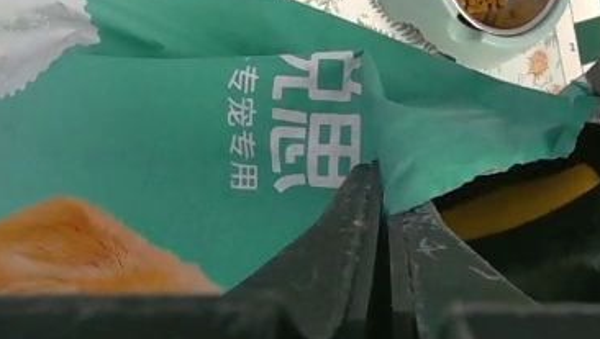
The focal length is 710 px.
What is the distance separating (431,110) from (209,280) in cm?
6.4

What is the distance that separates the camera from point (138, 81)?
176 mm

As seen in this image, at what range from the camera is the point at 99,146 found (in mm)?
180

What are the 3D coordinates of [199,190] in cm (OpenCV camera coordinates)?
(-2.3, 0.4, 17.0)

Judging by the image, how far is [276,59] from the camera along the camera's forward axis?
0.536 ft

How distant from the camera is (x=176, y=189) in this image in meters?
0.17

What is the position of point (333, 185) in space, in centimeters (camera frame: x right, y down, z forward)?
(0.8, 0.3, 15.7)

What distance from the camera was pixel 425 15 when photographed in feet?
1.55

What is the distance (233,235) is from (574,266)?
77 mm

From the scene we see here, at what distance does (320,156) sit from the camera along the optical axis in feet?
0.52

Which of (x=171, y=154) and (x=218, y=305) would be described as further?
(x=171, y=154)

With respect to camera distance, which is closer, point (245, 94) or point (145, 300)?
point (145, 300)

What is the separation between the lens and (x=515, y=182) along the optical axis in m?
0.19

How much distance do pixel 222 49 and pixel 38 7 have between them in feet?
0.17

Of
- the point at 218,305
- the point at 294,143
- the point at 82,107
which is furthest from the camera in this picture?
the point at 82,107

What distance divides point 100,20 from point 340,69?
68 millimetres

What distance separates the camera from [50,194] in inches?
7.25

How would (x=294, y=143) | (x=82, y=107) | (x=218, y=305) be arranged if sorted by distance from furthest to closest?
(x=82, y=107)
(x=294, y=143)
(x=218, y=305)

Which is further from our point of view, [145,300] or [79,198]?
[79,198]

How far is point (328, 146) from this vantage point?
0.16 meters

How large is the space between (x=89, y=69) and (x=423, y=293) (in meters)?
0.13

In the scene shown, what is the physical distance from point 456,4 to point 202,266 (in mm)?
348

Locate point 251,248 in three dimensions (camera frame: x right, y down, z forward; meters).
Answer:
(-0.010, 0.017, 0.165)
